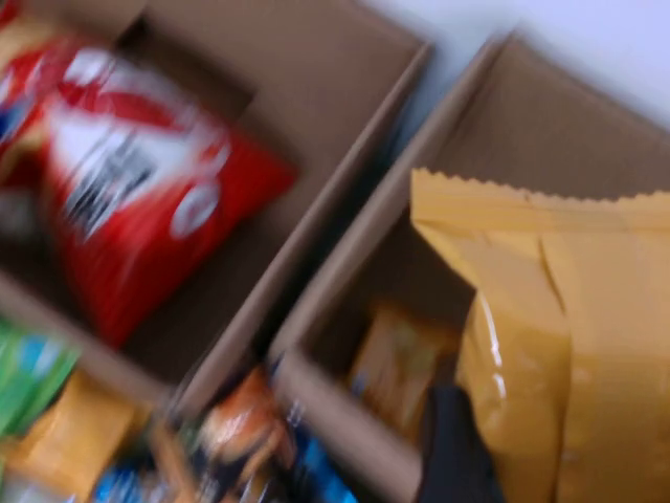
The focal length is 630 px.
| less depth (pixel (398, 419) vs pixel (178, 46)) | pixel (398, 419) |
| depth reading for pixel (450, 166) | 35.5 cm |
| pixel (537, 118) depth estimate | 30.3 cm |
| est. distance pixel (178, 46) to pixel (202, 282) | 16.4 cm |
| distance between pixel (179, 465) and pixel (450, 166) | 21.8 cm |
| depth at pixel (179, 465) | 32.8 cm |
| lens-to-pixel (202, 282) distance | 39.4 cm |
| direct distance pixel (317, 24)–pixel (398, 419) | 23.1 cm |
